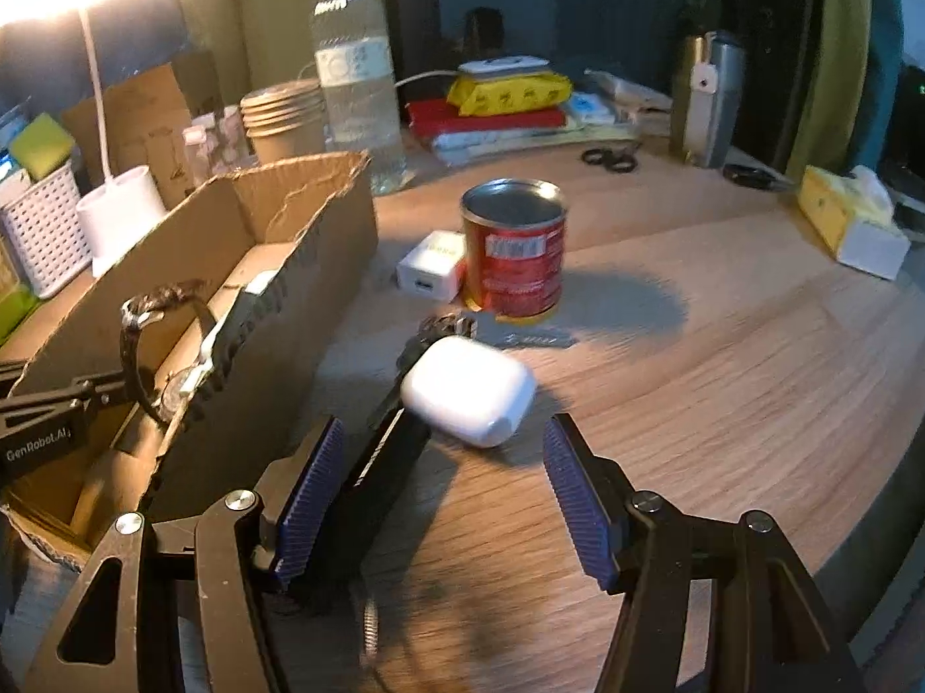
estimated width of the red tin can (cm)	5
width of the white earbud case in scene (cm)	5
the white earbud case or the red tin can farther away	red tin can
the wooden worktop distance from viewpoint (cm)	18
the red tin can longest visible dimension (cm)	8
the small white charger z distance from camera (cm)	23
